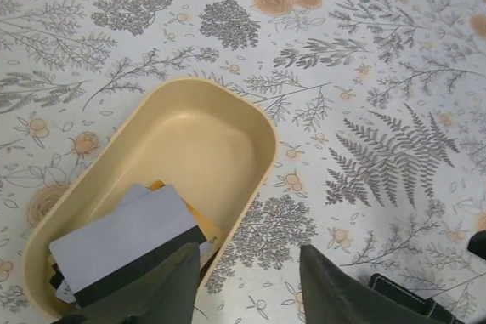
the beige dish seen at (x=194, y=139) from gripper fingertips = 16.6 cm
